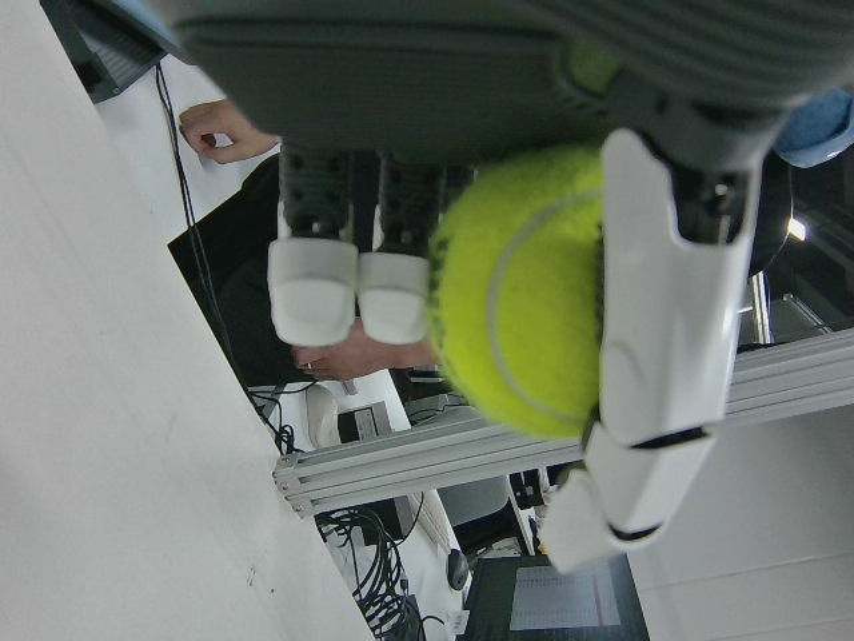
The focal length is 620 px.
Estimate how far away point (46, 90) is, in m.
0.483
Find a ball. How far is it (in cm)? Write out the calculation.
Pixel: (517, 243)
Opposite edges: (514, 426), (517, 156)
Size in pixels = √((517 − 514)² + (426 − 156)²) = 270 px
Real size ≈ 4.9 cm
Distance from the camera = focal length × real size / size in pixels = 620 × 4.9 / 270 = 11.3 cm
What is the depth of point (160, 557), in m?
0.475
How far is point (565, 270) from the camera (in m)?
0.103
